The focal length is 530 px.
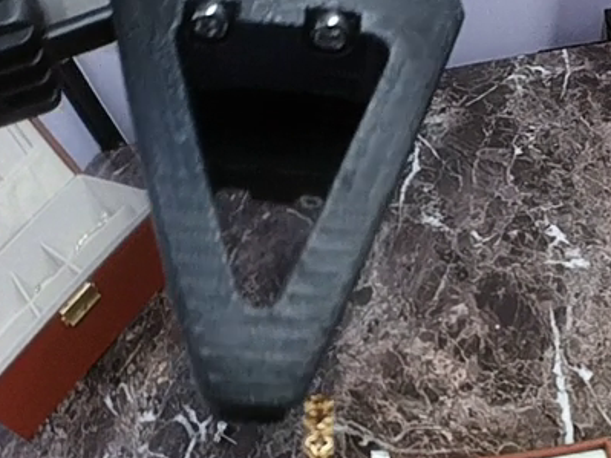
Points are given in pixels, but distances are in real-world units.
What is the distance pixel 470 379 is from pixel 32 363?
1.025 ft

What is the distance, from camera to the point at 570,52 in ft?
1.499

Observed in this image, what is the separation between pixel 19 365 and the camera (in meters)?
0.350

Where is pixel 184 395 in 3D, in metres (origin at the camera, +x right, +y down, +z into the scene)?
(-0.082, 0.114, 0.341)

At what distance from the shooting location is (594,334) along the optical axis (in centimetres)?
25.5

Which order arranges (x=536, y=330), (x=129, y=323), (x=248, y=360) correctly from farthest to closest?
1. (x=129, y=323)
2. (x=536, y=330)
3. (x=248, y=360)

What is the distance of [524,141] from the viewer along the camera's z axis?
0.391m

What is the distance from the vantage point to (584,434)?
0.721 feet

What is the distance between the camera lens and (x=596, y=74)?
1.365 feet

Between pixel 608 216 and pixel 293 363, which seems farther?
pixel 608 216

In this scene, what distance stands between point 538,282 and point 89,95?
2.283 ft

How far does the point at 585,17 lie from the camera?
0.503 m

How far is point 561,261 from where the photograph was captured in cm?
29.9

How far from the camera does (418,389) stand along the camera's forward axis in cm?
28.0

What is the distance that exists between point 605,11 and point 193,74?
1.887 ft

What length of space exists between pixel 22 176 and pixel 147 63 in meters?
0.515

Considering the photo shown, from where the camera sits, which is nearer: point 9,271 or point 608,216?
point 608,216

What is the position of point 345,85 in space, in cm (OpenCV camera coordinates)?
(0.7, -2.7, 9.5)

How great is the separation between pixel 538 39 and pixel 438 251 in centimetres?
34.8

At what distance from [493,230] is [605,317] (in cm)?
10.3

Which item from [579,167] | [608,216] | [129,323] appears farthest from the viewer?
[129,323]

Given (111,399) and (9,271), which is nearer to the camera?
(111,399)

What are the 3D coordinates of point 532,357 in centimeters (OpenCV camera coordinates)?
(12.3, 7.1, 26.3)
